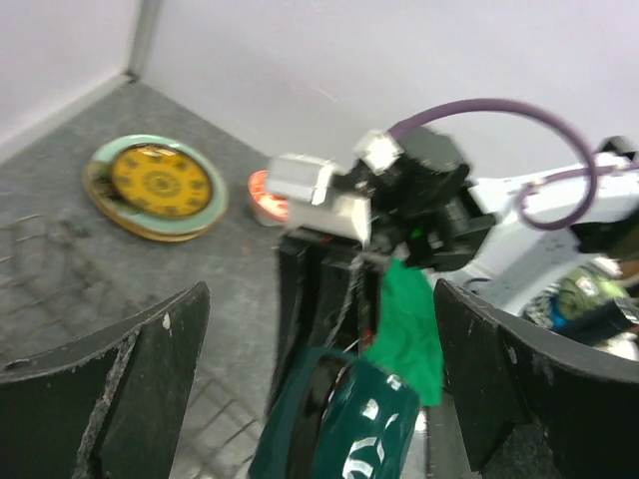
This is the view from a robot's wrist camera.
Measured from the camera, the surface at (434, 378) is 651 mm away.
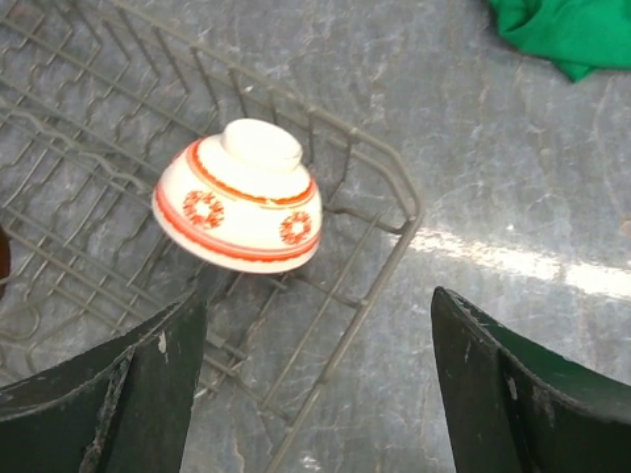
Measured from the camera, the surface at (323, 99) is 418 mm away.
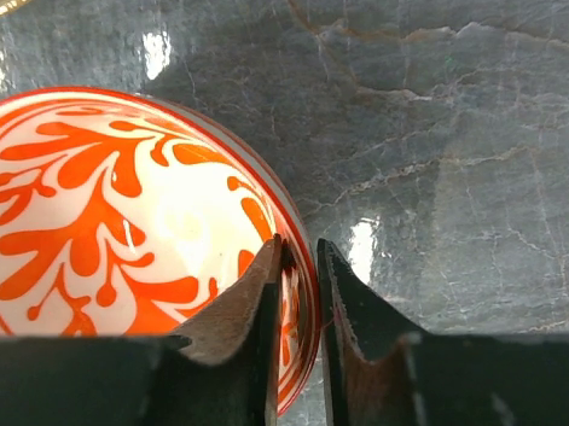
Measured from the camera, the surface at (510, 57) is 140 mm away.
